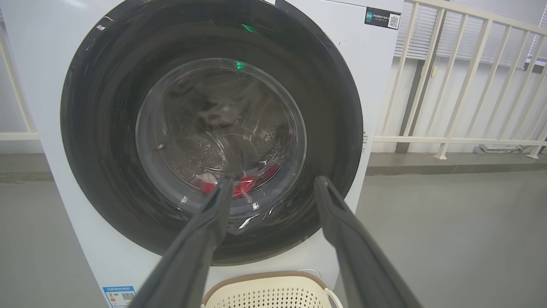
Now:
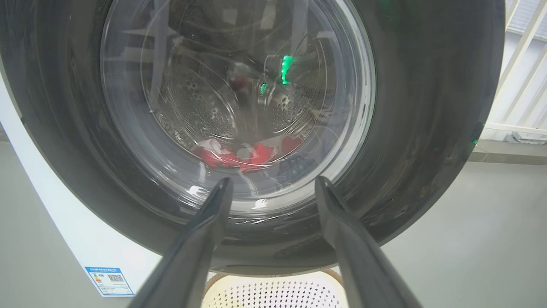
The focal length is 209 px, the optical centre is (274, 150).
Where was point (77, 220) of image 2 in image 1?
[102, 244]
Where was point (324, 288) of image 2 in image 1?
[307, 292]
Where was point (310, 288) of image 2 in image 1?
[296, 294]
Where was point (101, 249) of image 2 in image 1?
[118, 269]
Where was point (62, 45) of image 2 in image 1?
[107, 117]
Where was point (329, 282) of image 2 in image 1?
[311, 286]
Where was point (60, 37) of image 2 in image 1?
[106, 112]
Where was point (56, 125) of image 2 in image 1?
[99, 171]
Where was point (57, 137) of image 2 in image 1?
[98, 178]
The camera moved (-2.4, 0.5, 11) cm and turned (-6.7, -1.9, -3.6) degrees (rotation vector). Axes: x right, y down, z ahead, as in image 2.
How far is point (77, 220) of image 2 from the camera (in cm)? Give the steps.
In image 1: (102, 244)
Lens distortion: too large to triangulate
Estimated depth ≈ 32.0 cm
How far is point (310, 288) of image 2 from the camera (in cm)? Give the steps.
In image 1: (296, 294)
Lens distortion: small
Corrected for the turn = (296, 294) rotated by (6.7, 1.9, 3.6) degrees = (294, 262)
Shift in y = 262 − 288 = -26 px
Pixels from centre = 262 − 150 = 112 px
Depth = (focal length × move down − pixels from centre × move ahead) / shift = (209 × 0.5 − 112 × 11) / (-26) = (104.5 − 1232) / (-26) = -1127.5 / (-26) = 43.4 cm
